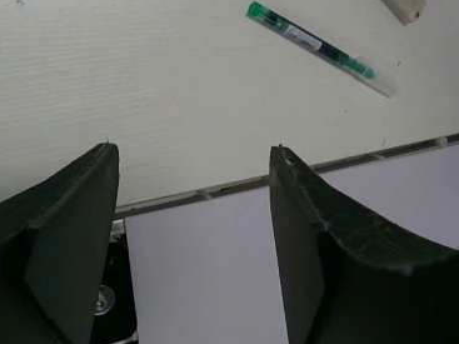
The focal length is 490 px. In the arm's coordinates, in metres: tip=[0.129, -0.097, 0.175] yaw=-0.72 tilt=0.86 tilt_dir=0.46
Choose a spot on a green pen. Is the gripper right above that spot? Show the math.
Green pen: at (364, 71)
Going straight down, the gripper lands at: (92, 99)
Error right in the image ≈ 0.199 m
Error up in the image ≈ 0.014 m
Image right, in the arm's axes = (cos(yaw), sin(yaw)) = (cos(-0.72), sin(-0.72)) = (0.752, -0.659)
Image up, in the arm's axes = (-sin(yaw), cos(yaw)) = (0.659, 0.752)
Move = error right * image right + error up * image up = 0.199 * (0.752, -0.659) + 0.014 * (0.659, 0.752) = (0.159, -0.121) m
Goal = tip + move = (0.129, -0.097) + (0.159, -0.121) = (0.288, -0.218) m
Distance to move = sqrt(0.159^2 + (-0.121)^2) = 0.200 m
Lined up (within 0.02 m)? 0.200 >= 0.02, so no
